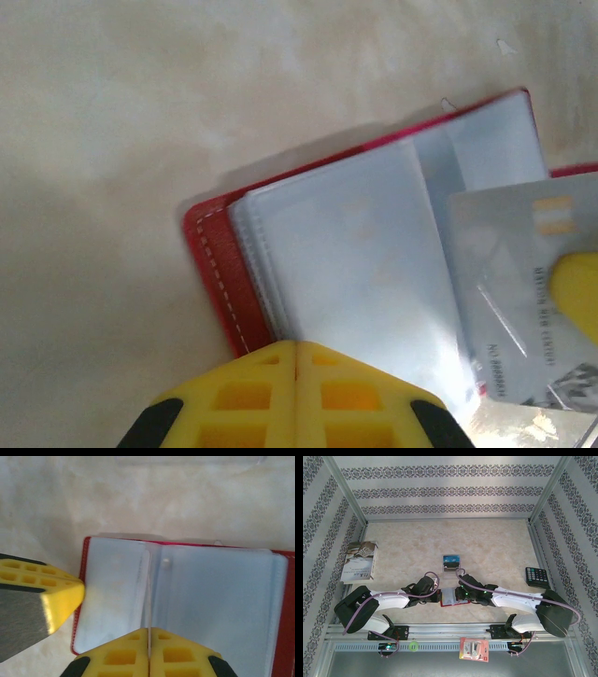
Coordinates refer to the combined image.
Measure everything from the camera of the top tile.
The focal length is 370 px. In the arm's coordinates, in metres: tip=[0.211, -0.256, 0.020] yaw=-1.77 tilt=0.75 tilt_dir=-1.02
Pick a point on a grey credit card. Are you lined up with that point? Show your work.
Grey credit card: at (508, 280)
Spot straight below the gripper: (279, 352)
Gap right in the image ≈ 0.064 m
Gap up in the image ≈ 0.019 m
Image right, in the arm's axes = (cos(yaw), sin(yaw)) = (cos(-1.77), sin(-1.77)) = (-0.198, -0.980)
Image up, in the arm's axes = (-sin(yaw), cos(yaw)) = (0.980, -0.198)
Move = gap right × image right + gap up × image up = 0.064 × (-0.198, -0.980) + 0.019 × (0.980, -0.198) = (0.006, -0.066) m
Goal = tip + move = (0.211, -0.256) + (0.006, -0.066) = (0.217, -0.322) m
Length of the move = √(0.006² + (-0.066)²) = 0.066 m
Lined up (within 0.02 m)? 0.066 ≥ 0.02, so no
